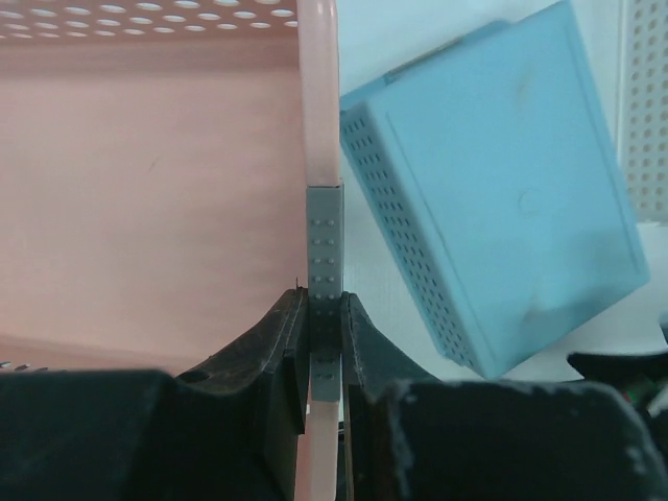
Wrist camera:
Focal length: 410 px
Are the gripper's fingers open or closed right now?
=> Closed, pinching a grey strip.
Identify the one closer to the camera: the point at 481,265 or the point at 252,88.
=> the point at 252,88
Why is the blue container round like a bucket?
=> It isn't round; the blue container is rectangular.
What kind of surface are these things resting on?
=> They are resting on a plain, whitish surface.
Work out how far the point at 418,214 is from the camera's viewpoint. I need it in cm. Round it. Spell it out.
=> thirty-two centimetres
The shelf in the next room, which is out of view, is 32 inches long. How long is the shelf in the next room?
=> The shelf in the next room is 32 inches long.
